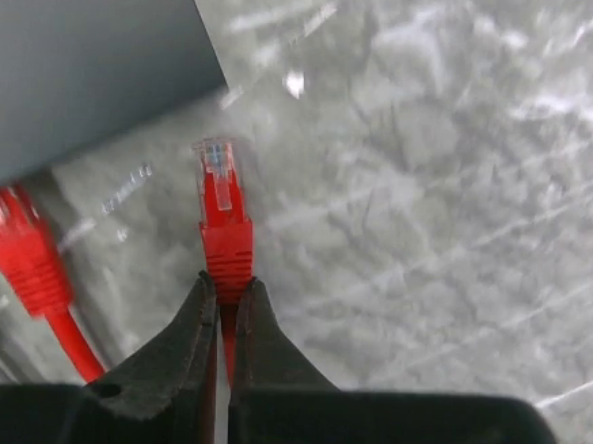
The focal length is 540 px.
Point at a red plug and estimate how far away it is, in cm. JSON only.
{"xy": [19, 243], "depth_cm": 12.2}
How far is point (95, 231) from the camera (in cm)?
14.2
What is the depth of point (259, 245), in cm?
15.3
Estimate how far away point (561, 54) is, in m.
0.155
